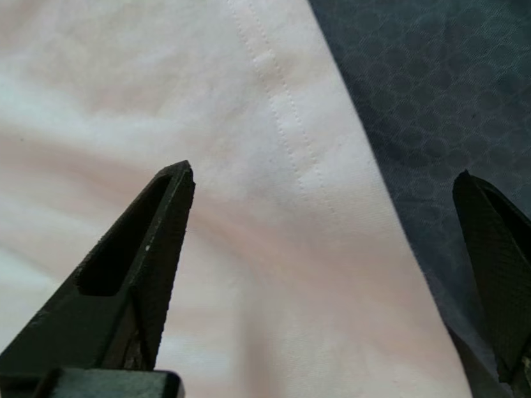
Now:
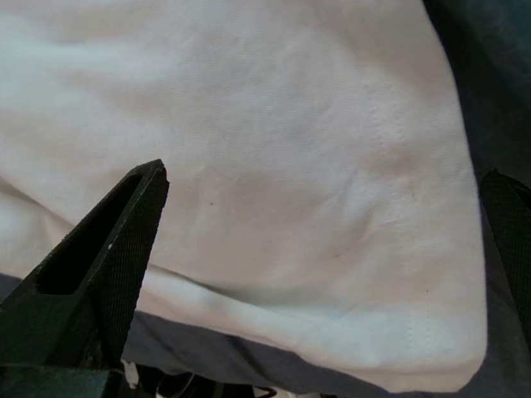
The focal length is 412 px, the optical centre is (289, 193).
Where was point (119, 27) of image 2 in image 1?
[173, 319]
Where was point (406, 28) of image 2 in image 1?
[428, 355]
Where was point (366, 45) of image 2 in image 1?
[394, 364]
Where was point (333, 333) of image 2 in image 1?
out of view
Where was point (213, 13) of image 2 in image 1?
[260, 323]
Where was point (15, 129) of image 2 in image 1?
hidden
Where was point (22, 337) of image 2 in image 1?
on the gripper
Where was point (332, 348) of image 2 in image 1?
out of view
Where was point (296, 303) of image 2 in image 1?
out of view
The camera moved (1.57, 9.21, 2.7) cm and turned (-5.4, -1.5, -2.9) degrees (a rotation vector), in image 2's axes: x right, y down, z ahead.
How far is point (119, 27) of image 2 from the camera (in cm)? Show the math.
Match in image 1: (173, 319)
Lens distortion: small
With the camera's turn undone = (173, 319) rotated by (5.4, 1.5, 2.9) degrees = (182, 271)
Shift in y = 271 - 27 = 244 px
Pixels from centre = 271 - 193 = 78 px
Depth = (focal length × move down - pixels from centre × move ahead) / shift = (412 × 9.21 - 78 × 2.7) / 244 = (3794.52 - 210.6) / 244 = 3583.92 / 244 = 14.7 cm
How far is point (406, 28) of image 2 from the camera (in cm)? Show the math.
Match in image 1: (428, 355)
Lens distortion: small
With the camera's turn undone = (428, 355) rotated by (5.4, 1.5, 2.9) degrees = (428, 320)
Shift in y = 320 - 28 = 292 px
Pixels from centre = 320 - 193 = 127 px
Depth = (focal length × move down - pixels from centre × move ahead) / shift = (412 × 9.21 - 127 × 2.7) / 292 = (3794.52 - 342.9) / 292 = 3451.62 / 292 = 11.8 cm
